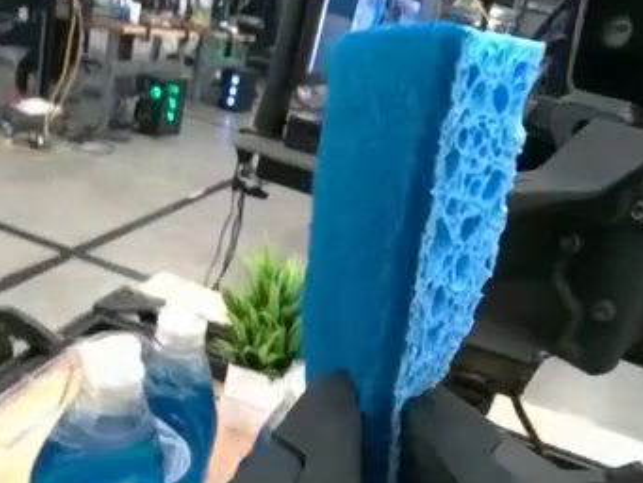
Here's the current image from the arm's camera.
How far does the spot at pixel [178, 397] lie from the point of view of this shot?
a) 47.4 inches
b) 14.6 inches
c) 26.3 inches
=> b
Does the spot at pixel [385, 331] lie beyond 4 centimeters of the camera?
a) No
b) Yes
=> b
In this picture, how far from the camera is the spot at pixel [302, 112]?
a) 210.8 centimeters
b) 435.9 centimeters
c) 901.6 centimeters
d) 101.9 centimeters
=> d
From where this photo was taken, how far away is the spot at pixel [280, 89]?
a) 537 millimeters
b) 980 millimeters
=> b
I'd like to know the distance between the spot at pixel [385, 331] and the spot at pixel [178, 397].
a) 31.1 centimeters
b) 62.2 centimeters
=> a
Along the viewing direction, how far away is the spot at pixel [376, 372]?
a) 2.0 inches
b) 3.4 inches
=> b
